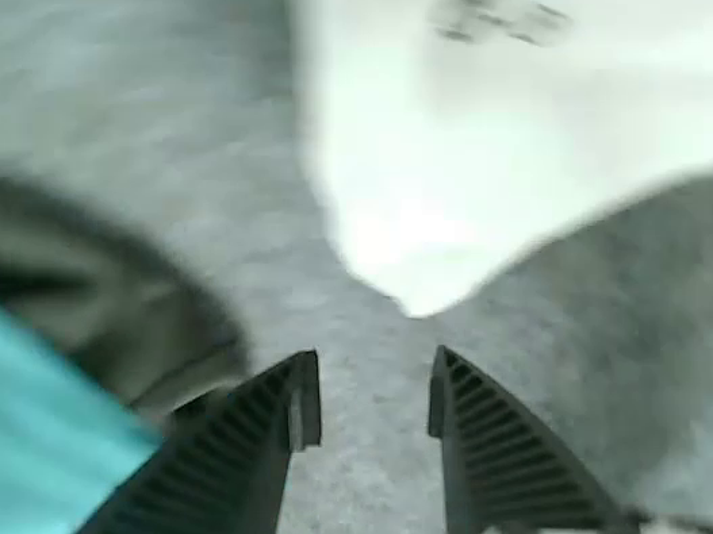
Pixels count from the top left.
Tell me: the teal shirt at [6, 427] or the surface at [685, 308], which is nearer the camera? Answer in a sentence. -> Between the teal shirt at [6, 427] and the surface at [685, 308], the one closer to the camera is the teal shirt at [6, 427].
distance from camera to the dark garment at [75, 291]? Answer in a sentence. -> Looking through the camera, the dark garment at [75, 291] is about 17.4 cm away.
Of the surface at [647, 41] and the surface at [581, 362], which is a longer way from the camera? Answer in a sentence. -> Between the surface at [647, 41] and the surface at [581, 362], the object deeper in the scene is the surface at [581, 362].
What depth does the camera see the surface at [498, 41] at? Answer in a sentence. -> In this image, the depth of the surface at [498, 41] is roughly 16.8 cm.
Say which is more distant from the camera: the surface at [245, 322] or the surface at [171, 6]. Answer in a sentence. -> Looking at the surface at [245, 322] and the surface at [171, 6], the one further back is the surface at [245, 322].
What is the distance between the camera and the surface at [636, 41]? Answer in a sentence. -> The range from the camera to the surface at [636, 41] is 16.9 cm.
